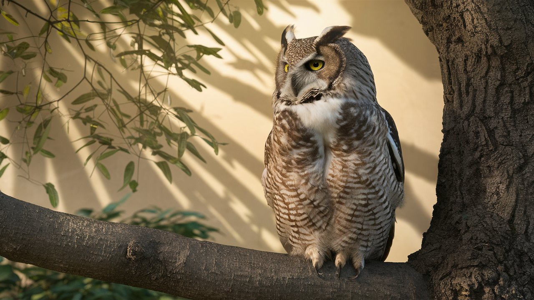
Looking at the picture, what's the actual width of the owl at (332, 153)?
25.0 cm

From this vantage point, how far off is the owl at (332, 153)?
111.8 cm

